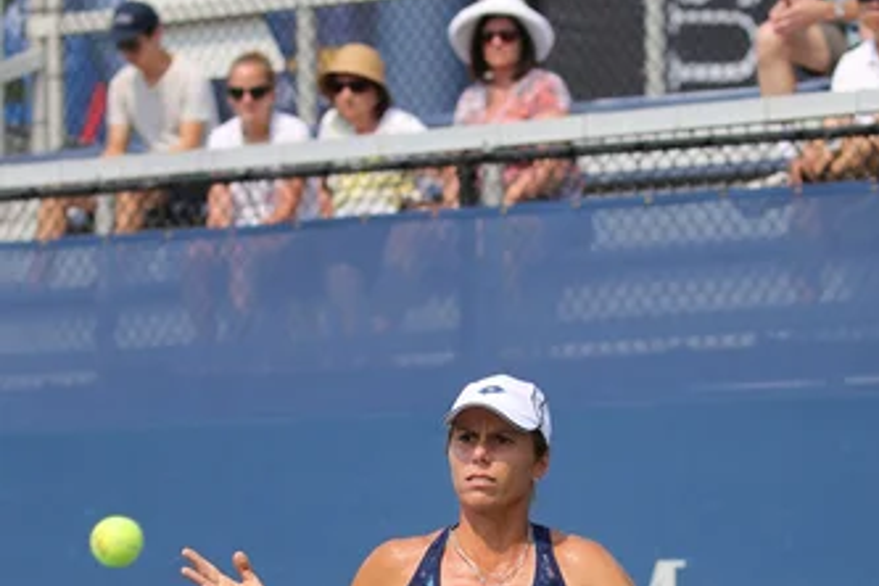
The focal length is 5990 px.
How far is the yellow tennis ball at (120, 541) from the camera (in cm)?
1235.9
